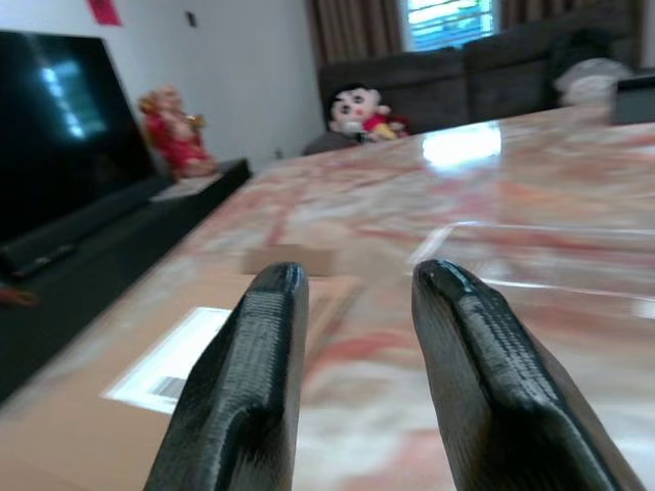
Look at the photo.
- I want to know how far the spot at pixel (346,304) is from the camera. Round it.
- Around 31 cm
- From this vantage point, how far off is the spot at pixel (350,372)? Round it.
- Around 25 cm
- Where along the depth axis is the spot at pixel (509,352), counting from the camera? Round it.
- Around 6 cm
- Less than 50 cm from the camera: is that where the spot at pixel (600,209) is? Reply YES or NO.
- YES
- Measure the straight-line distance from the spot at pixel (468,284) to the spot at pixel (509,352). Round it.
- Around 2 cm
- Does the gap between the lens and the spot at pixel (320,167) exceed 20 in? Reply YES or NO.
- YES
